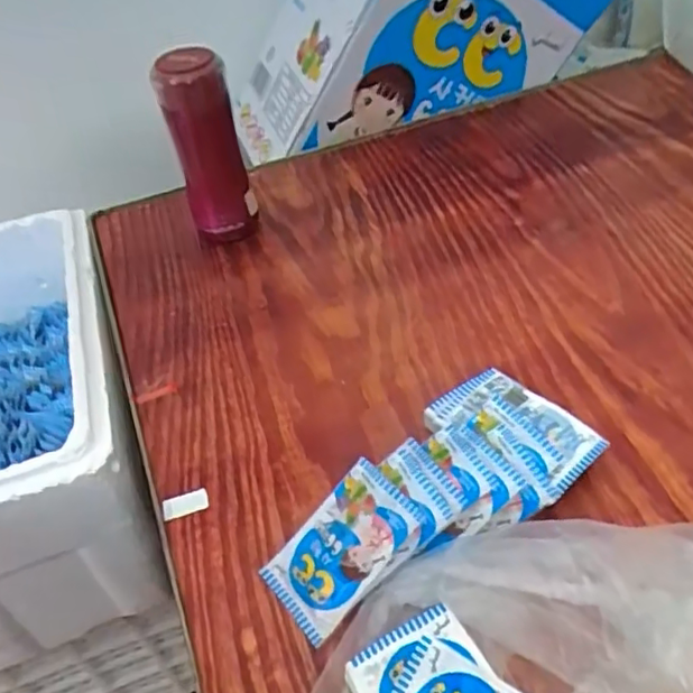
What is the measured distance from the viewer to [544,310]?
0.589 metres

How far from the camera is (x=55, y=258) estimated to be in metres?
0.789

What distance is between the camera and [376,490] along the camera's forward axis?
0.431m

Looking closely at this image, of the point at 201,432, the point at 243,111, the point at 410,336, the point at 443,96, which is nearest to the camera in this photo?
the point at 201,432

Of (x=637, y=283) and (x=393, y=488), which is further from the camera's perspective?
(x=637, y=283)

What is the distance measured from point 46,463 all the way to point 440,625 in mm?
306

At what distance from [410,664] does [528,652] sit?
69 mm

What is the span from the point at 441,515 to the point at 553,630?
0.092 metres

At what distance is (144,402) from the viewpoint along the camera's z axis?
56.7 cm

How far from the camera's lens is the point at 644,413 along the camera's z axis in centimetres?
50.5

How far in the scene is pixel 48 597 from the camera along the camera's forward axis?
566mm

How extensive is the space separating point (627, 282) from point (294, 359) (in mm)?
311

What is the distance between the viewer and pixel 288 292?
65.3 cm

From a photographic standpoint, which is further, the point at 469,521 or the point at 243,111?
the point at 243,111

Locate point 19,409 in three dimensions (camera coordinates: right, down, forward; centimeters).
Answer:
(-34.4, 6.7, 70.2)

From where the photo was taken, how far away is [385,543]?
0.413 m

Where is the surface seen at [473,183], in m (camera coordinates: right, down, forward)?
(0.143, -0.183, 0.747)

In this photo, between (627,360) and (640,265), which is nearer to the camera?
(627,360)

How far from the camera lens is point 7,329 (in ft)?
2.675

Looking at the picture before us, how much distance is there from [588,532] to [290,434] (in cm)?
24.5

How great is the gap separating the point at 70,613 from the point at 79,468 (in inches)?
7.19

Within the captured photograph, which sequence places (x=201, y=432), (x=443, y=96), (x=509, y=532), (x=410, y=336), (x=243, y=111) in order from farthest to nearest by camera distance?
(x=243, y=111), (x=443, y=96), (x=410, y=336), (x=201, y=432), (x=509, y=532)

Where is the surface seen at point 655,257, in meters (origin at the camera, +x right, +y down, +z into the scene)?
(0.291, -0.084, 0.627)
